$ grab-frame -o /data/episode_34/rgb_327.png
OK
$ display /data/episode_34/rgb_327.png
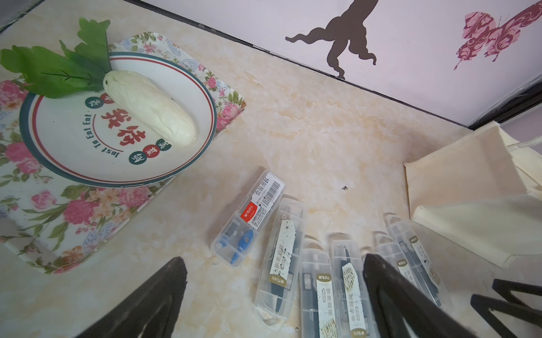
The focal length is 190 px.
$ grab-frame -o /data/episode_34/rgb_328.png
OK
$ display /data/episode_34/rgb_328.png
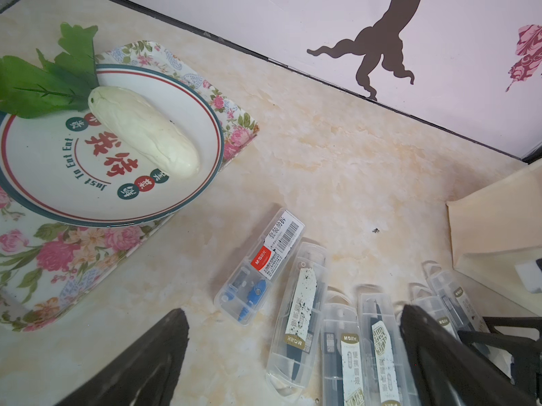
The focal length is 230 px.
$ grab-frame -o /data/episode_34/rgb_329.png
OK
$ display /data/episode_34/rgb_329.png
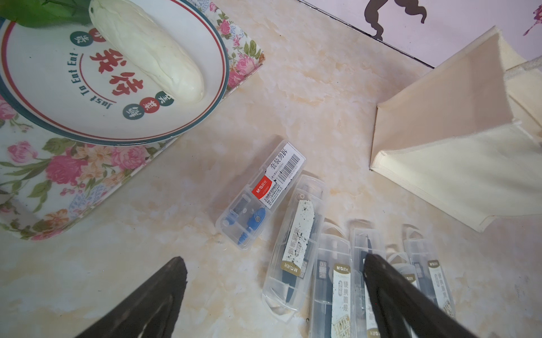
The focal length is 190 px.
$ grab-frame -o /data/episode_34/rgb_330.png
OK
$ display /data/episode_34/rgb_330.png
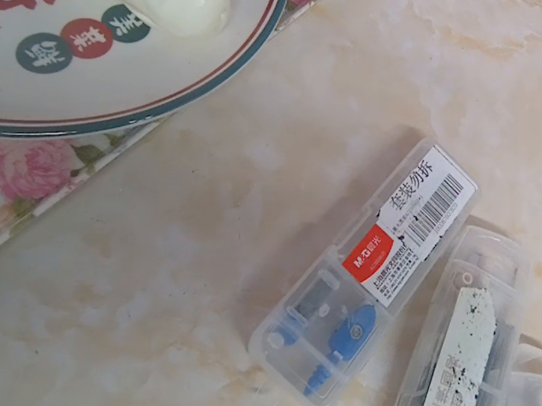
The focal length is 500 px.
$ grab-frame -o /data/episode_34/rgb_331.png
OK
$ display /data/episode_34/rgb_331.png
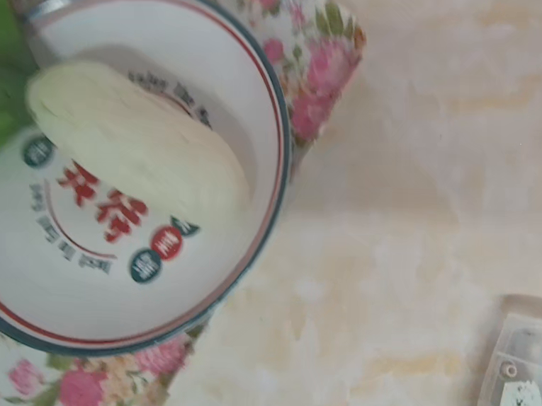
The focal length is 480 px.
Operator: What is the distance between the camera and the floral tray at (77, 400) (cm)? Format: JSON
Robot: {"answer_cm": 27.5}
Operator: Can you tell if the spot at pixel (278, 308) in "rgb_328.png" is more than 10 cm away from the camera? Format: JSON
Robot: {"answer": true}
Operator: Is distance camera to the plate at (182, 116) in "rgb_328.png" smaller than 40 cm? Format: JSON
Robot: {"answer": true}
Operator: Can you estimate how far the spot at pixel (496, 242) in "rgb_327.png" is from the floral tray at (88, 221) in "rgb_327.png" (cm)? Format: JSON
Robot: {"answer_cm": 63.7}
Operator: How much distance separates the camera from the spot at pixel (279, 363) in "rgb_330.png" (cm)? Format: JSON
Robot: {"answer_cm": 20.3}
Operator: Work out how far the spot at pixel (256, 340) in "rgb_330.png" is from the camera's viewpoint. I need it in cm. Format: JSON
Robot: {"answer_cm": 20.6}
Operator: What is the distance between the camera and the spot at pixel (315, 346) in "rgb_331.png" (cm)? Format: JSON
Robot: {"answer_cm": 25.5}
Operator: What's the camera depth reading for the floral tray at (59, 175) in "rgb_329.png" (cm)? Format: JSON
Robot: {"answer_cm": 16.4}
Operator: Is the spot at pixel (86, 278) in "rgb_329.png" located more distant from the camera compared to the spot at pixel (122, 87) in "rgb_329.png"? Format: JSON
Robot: {"answer": false}
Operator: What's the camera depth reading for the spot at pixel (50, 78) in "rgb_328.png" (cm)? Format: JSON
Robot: {"answer_cm": 25.1}
